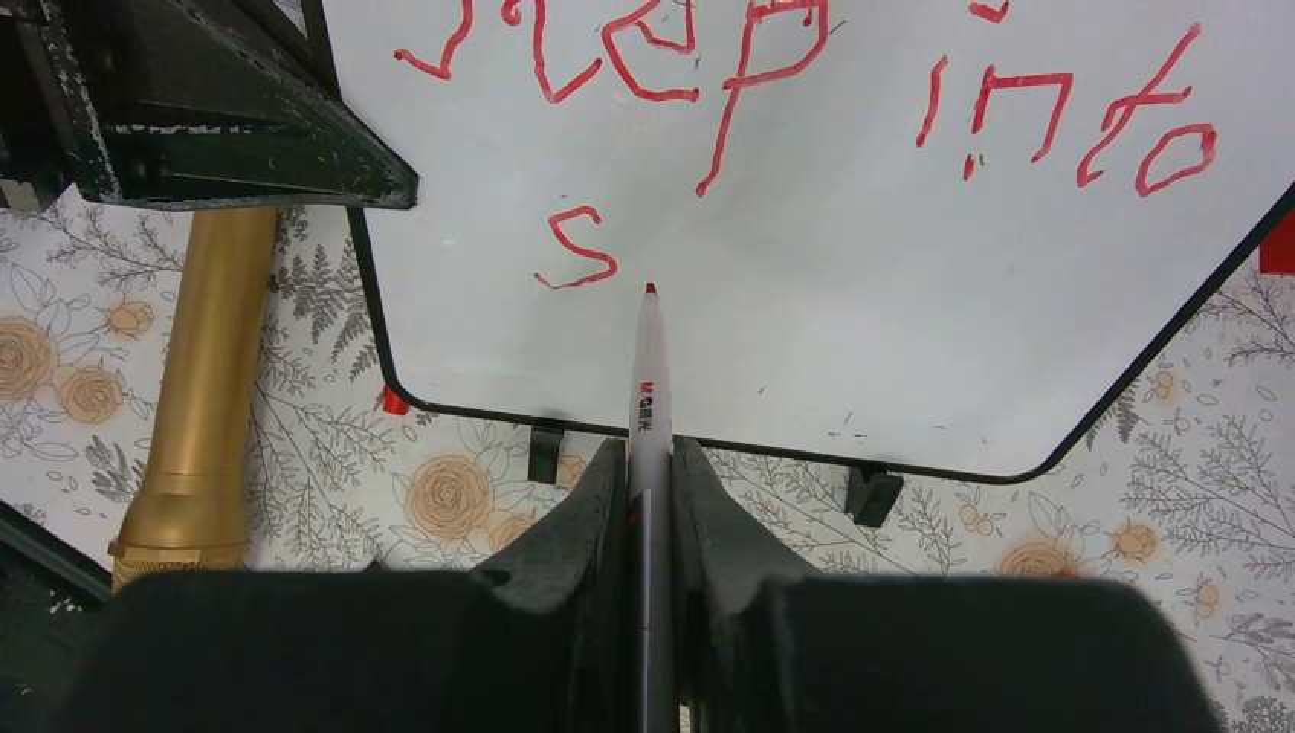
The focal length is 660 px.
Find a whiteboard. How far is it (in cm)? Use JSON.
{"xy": [987, 174], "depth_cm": 20.2}
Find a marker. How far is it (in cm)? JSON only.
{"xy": [649, 393], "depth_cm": 15.9}
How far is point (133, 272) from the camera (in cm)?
31.2
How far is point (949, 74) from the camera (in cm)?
18.2
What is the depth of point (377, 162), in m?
0.205
